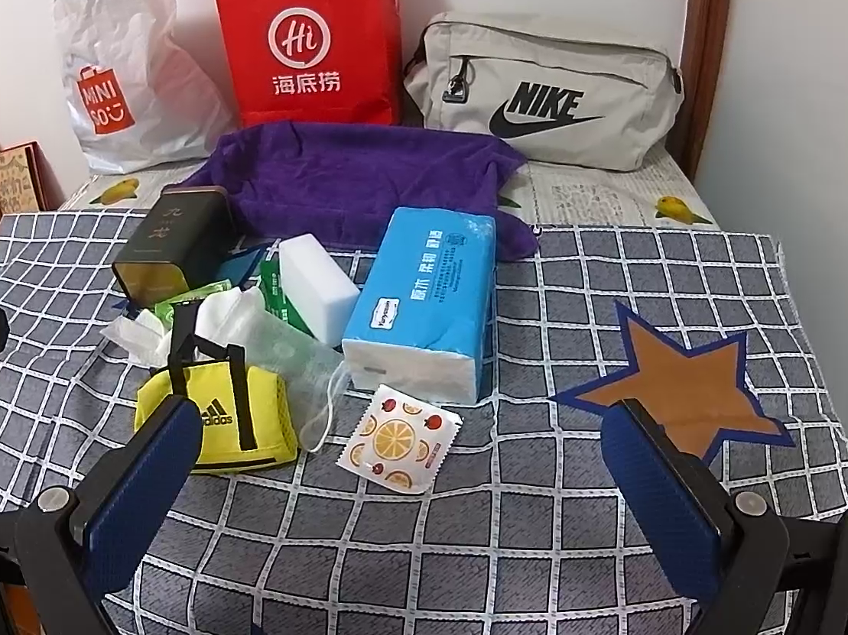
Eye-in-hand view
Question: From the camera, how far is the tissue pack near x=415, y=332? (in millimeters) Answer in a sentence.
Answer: The range from the camera to the tissue pack near x=415, y=332 is 299 mm.

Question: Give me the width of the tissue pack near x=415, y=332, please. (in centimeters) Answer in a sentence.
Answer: Edge to edge, the tissue pack near x=415, y=332 spans 8.9 cm.

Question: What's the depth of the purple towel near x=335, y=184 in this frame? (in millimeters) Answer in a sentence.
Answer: The distance between the lens and the purple towel near x=335, y=184 is 541 mm.

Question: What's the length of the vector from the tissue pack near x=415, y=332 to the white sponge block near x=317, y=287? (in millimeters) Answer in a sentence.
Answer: Between the tissue pack near x=415, y=332 and the white sponge block near x=317, y=287, the distance is 82 mm.

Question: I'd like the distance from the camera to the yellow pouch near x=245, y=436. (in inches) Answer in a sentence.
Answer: The yellow pouch near x=245, y=436 is at a depth of 10.7 in.

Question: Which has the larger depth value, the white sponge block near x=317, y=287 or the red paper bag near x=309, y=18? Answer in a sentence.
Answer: Between the white sponge block near x=317, y=287 and the red paper bag near x=309, y=18, the more distant from the lens is the red paper bag.

